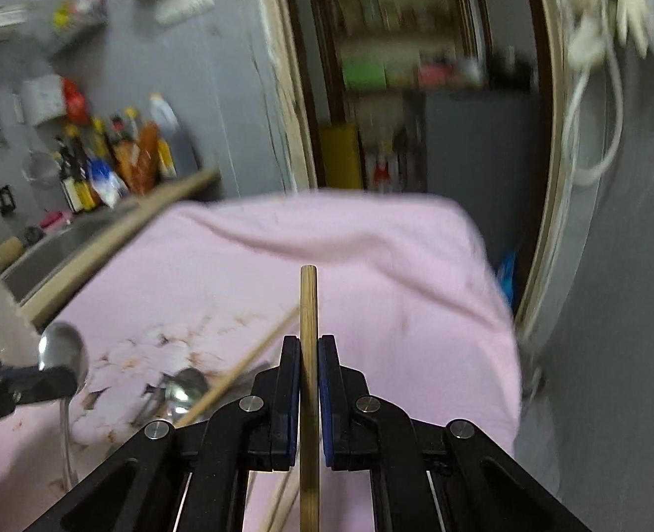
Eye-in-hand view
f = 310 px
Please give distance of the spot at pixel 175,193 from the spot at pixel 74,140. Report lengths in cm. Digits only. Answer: 38.9
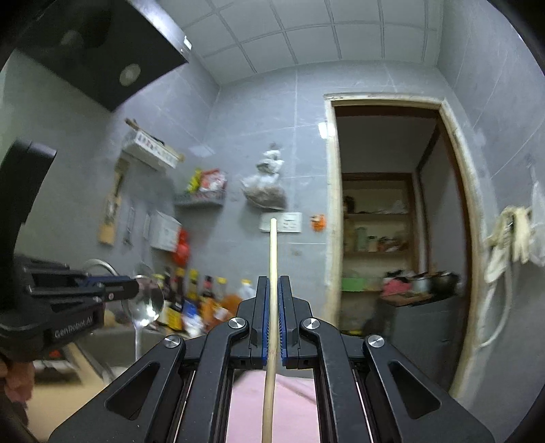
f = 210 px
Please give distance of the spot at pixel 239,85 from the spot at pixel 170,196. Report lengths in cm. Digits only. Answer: 92.7
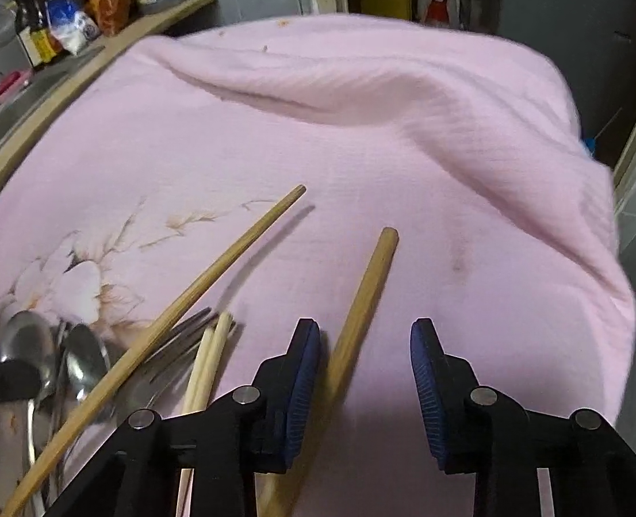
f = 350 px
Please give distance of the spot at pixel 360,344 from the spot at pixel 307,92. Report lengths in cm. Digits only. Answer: 14.0
